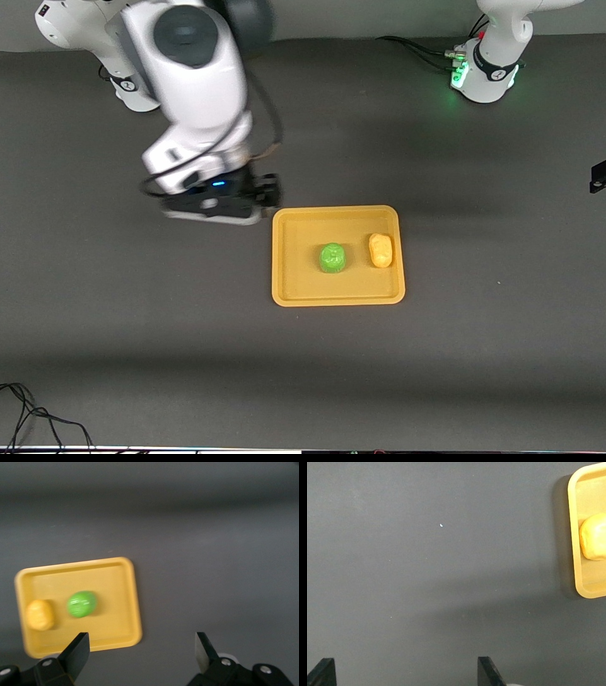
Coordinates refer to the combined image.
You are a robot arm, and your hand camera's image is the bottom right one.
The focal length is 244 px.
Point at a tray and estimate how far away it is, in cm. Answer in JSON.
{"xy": [602, 577], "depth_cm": 51.6}
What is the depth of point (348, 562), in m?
0.51
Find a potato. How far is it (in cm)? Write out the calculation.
Position in the image: (599, 536)
Edges: (595, 514), (601, 559)
Size in pixels = √((601 - 595)² + (559 - 514)²) = 45 px
Real size ≈ 8.9 cm
Depth = focal length × real size / size in pixels = 244 × 8.9 / 45 = 48.3 cm
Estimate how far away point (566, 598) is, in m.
0.53
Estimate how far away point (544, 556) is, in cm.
51.1
